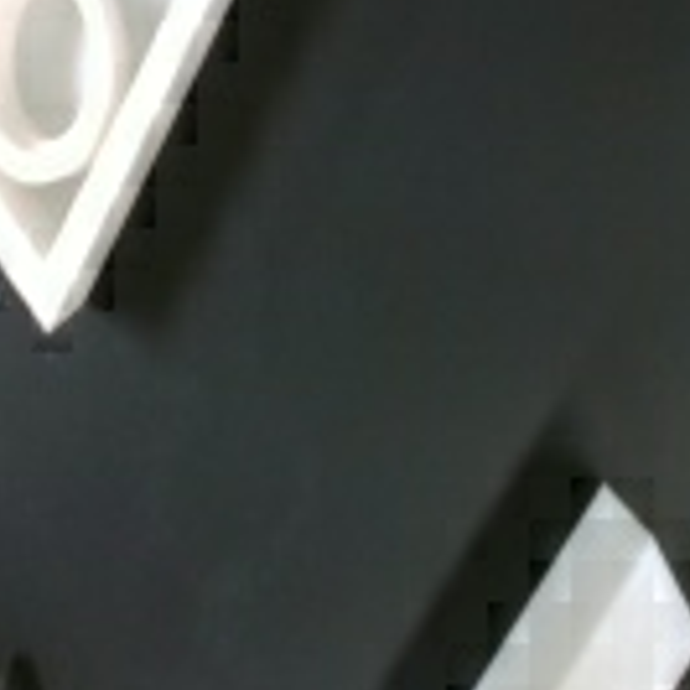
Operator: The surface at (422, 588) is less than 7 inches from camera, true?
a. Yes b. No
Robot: b. No
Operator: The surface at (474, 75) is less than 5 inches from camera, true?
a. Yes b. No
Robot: b. No
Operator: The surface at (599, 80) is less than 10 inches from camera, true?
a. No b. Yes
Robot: b. Yes
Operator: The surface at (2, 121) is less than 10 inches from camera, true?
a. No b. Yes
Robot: b. Yes
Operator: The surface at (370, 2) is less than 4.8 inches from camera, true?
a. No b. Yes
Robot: a. No
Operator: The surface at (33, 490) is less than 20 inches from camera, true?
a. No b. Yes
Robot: b. Yes
